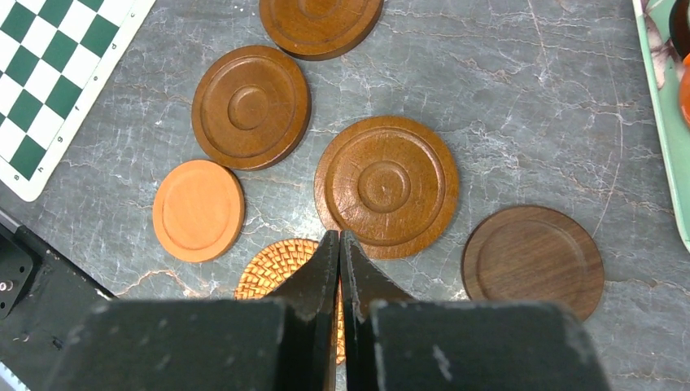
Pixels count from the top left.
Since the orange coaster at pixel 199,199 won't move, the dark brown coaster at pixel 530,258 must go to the left in the image to meet it.
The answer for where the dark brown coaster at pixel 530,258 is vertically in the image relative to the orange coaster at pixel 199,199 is down.
